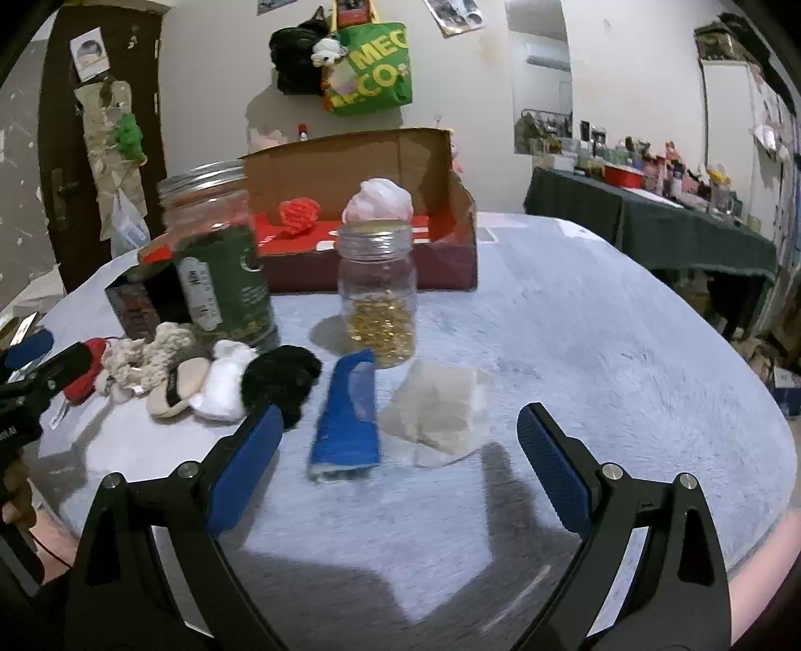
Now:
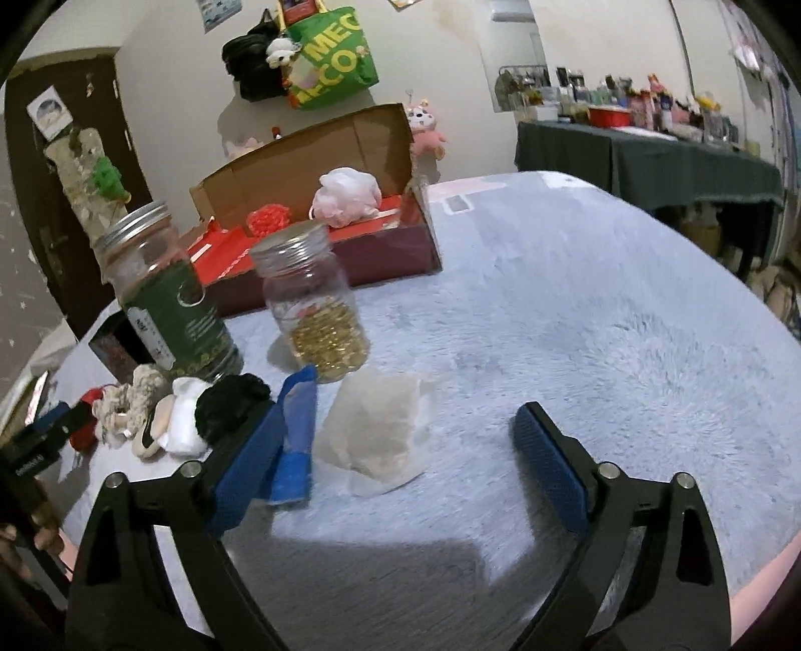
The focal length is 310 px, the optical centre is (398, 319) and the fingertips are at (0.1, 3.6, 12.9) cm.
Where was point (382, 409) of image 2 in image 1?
[450, 391]
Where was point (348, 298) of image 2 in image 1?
[411, 297]
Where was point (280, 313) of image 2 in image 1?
[348, 297]
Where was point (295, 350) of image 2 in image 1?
[353, 333]
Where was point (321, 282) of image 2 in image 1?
[394, 276]
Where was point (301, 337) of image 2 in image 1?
[360, 323]
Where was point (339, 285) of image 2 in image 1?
[408, 283]
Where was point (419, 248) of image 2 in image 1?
[463, 266]
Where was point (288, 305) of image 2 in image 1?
[357, 291]
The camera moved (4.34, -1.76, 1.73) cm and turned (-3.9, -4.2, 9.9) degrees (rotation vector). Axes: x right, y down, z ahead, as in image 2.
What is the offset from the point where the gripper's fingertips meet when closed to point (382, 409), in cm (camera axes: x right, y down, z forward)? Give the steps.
Match in image 1: (450, 391)
Lens distortion: small
Corrected for the turn = (450, 391) rotated by (3.9, 4.2, -9.9) degrees = (483, 358)
Parallax in x = 483 - 382 = 101 px
Pixels from centre = 483 - 398 = 85 px
Depth = (focal length * move right - pixels from centre * move ahead) / parallax = (310 * 4.34 - 85 * 1.73) / 101 = (1345.4 - 147.05) / 101 = 1198.35 / 101 = 11.9 cm
Right of the camera = (x - centre x) * depth / focal length = (382 - 398) * 11.9 / 310 = -0.6 cm
Down from the camera = (y - centre y) * depth / focal length = (409 - 319) * 11.9 / 310 = 3.5 cm
From the fingertips = (right, down, depth) - fingertips = (-0.6, 3.5, 11.9) - (0.1, 3.6, 12.9) = (-0.7, -0.1, -1.0) cm
Between the fingers? yes
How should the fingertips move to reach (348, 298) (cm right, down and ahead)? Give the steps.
Match in image 1: (411, 297)
Lens distortion: small
Corrected for the turn = (411, 297) rotated by (3.9, 4.2, -9.9) degrees = (428, 272)
Parallax in x = 428 - 348 = 80 px
Pixels from centre = 428 - 398 = 30 px
Depth = (focal length * move right - pixels from centre * move ahead) / parallax = (310 * 4.34 - 30 * 1.73) / 80 = (1345.4 - 51.9) / 80 = 1293.5 / 80 = 16.2 cm
Right of the camera = (x - centre x) * depth / focal length = (348 - 398) * 16.2 / 310 = -2.6 cm
Down from the camera = (y - centre y) * depth / focal length = (298 - 319) * 16.2 / 310 = -1.1 cm
From the fingertips = (right, down, depth) - fingertips = (-2.6, -1.1, 16.2) - (0.1, 3.6, 12.9) = (-2.7, -4.7, 3.3) cm
Between the fingers? no
